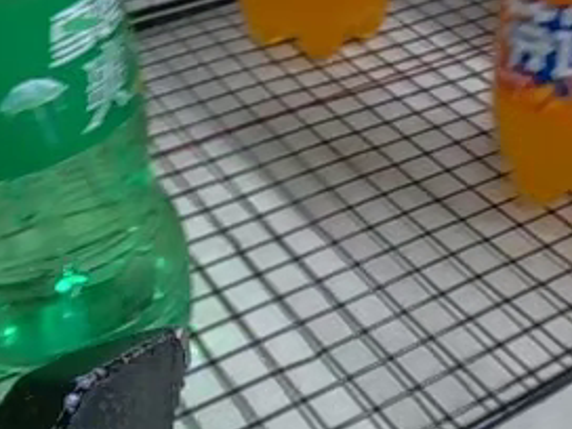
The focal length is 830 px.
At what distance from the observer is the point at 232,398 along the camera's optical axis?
20.5 cm

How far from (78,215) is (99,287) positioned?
2.1 centimetres

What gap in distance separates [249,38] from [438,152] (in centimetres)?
11.2

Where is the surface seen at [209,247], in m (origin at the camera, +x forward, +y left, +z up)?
(0.253, 0.022, -0.010)

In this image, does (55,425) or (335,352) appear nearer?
(55,425)

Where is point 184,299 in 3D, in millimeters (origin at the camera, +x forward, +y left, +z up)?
(216, 25, -22)

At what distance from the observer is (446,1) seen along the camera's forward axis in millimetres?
370

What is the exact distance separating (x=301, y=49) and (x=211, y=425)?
179 mm

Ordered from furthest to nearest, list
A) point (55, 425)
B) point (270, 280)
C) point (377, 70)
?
point (377, 70)
point (270, 280)
point (55, 425)

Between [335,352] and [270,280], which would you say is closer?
[335,352]

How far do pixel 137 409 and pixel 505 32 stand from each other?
160 mm

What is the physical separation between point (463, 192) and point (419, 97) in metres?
0.061

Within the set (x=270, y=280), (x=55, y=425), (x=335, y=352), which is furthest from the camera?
(x=270, y=280)

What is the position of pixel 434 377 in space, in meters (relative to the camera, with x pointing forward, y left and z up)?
(0.201, -0.036, -0.040)

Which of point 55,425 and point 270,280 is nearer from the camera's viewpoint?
point 55,425

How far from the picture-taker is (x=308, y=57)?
1.110ft

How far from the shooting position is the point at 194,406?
8.03 inches

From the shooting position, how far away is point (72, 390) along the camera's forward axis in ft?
0.251

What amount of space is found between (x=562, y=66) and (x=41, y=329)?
0.454 ft

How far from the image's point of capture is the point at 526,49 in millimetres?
208

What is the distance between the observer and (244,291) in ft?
0.773

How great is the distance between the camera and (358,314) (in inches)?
8.74

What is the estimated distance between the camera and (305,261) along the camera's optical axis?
0.243 meters
